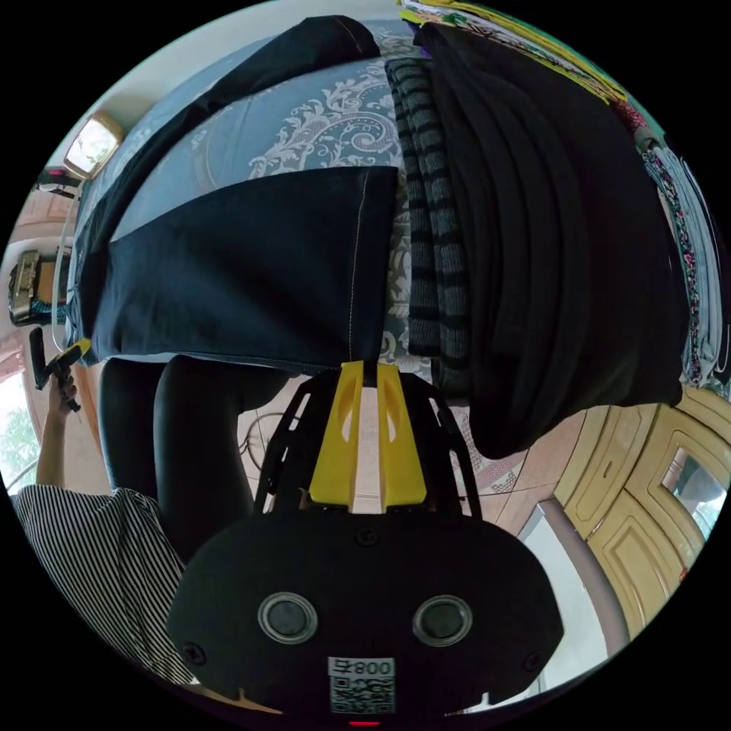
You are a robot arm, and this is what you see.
The point at [547, 340] or the point at [460, 278], which one's closer?
Answer: That would be the point at [547, 340].
The point at [287, 361] or the point at [464, 550], which one's closer?
Answer: That would be the point at [464, 550].
how far is it the point at [460, 278] to the point at [287, 361]
In cm, please.
Answer: About 20.6 centimetres apart.
Distance of the point at [203, 301] from camera < 50 centimetres? Write 1 for yes and 0 for no.
Answer: 1
Let me know the depth of the point at [196, 259]. In cm, please.
Answer: That's 21.8 centimetres.
In three-dimensional space, how far apart are the point at [186, 329] and the point at [547, 340] (cm)?
Answer: 40.4 centimetres
